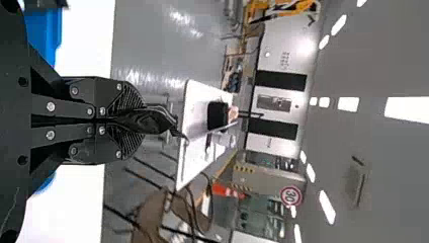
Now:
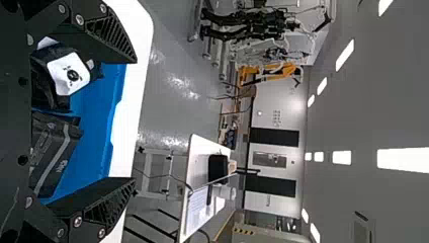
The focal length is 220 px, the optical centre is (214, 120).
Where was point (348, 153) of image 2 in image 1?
[356, 100]
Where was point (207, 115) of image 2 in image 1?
[211, 57]
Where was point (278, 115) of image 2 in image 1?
[287, 58]
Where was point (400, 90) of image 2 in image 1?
out of view
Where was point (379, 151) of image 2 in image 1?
[390, 99]
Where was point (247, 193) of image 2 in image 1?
[249, 135]
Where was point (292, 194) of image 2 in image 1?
[293, 137]
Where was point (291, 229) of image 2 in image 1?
[289, 167]
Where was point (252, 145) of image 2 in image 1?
[257, 88]
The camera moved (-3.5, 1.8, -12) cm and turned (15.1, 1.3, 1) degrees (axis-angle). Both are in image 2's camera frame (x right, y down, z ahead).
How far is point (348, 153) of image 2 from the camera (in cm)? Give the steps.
Match in image 1: (356, 100)
Lens distortion: small
Corrected for the turn = (356, 100) rotated by (-15.1, -1.3, -1) degrees = (350, 156)
Parallax in y = 156 - 153 = 3 px, too small to triangulate
Depth ≈ 456.9 cm
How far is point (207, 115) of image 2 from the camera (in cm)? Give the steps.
Match in image 1: (211, 57)
Lens distortion: small
Corrected for the turn = (211, 57) rotated by (-15.1, -1.3, -1) degrees = (206, 117)
Parallax in y = 117 - 115 = 2 px, too small to triangulate
Depth ≈ 399.7 cm
